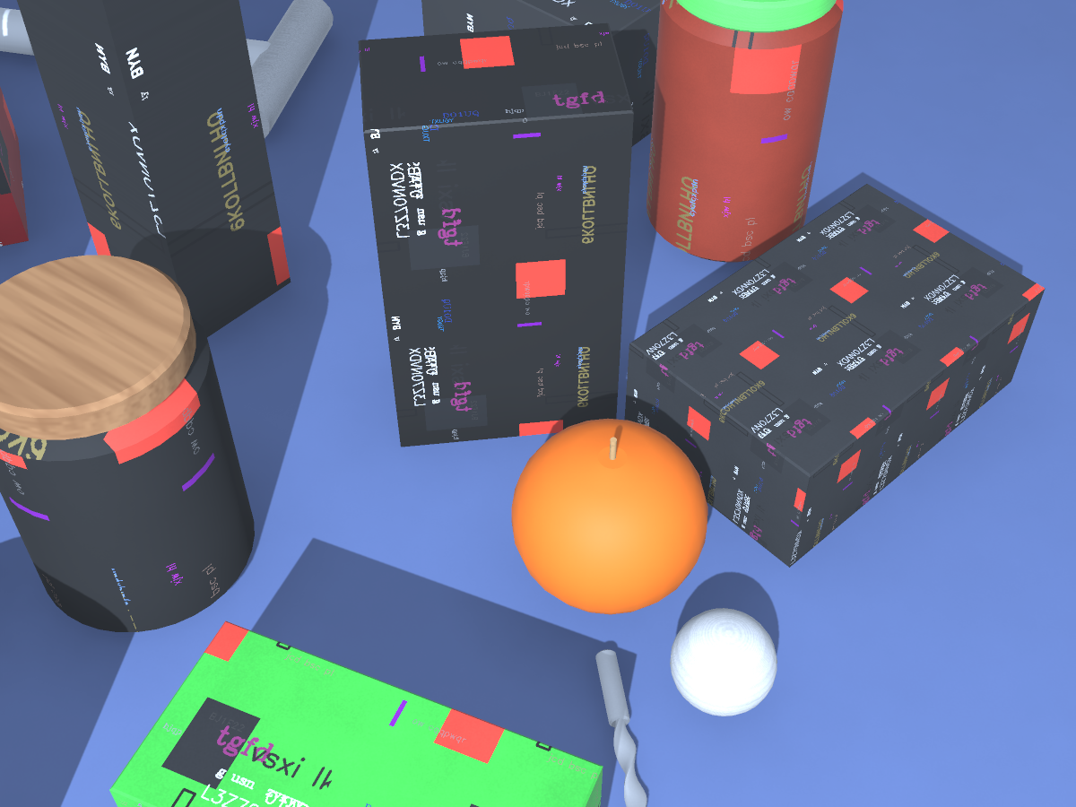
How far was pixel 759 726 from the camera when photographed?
522mm

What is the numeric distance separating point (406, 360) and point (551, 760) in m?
0.203

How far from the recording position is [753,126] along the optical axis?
630mm

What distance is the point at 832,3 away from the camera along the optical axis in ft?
1.993

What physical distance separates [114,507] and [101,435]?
0.109ft

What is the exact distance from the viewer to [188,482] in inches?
19.80

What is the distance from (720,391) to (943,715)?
15.1 cm

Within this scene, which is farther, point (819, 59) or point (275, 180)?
point (275, 180)

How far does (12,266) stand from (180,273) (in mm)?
126

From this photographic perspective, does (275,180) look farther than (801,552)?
Yes

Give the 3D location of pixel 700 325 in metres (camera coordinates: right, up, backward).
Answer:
(0.069, 0.033, -0.582)

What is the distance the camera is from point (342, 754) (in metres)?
0.433

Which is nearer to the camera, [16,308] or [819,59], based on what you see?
[16,308]

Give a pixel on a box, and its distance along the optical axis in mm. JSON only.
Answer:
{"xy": [830, 366], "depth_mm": 566}

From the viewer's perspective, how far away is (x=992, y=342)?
0.589 metres

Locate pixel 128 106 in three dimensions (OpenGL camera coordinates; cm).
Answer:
(-16.6, 12.0, -55.9)

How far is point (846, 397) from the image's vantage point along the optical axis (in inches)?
21.80

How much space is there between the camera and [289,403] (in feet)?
2.081
